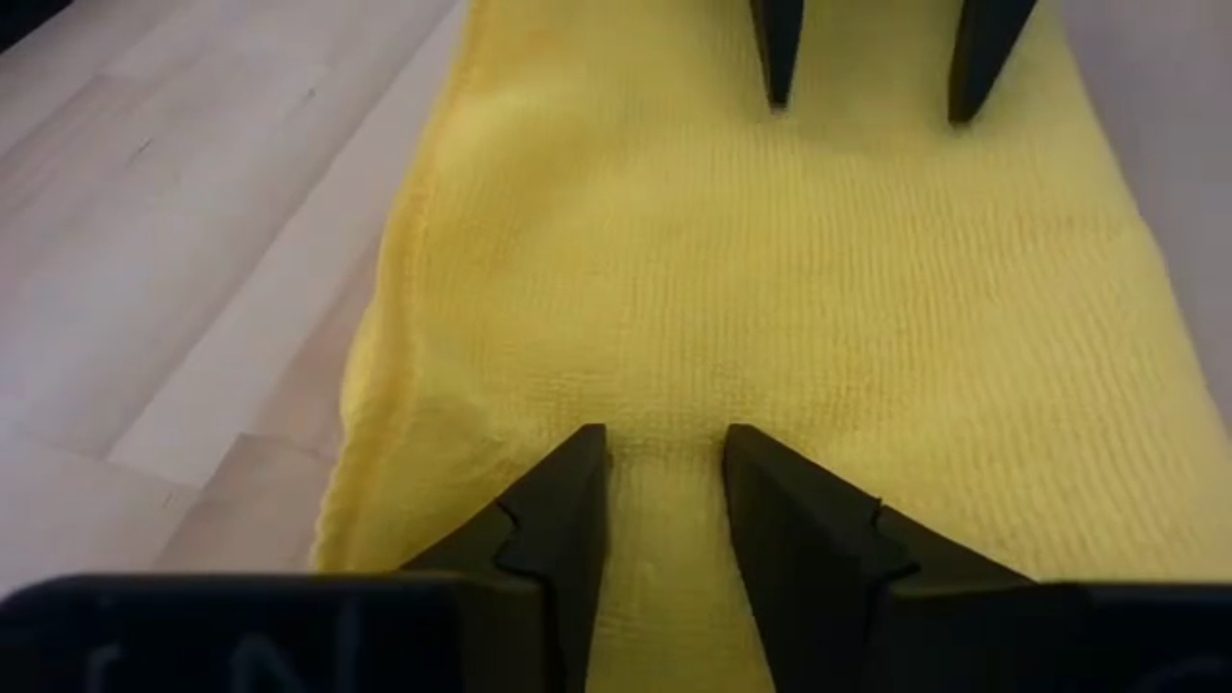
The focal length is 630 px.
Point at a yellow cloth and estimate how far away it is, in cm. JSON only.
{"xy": [836, 272], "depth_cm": 13.0}
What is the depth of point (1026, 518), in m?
0.104
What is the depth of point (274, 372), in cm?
12.7
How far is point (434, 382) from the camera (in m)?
0.119
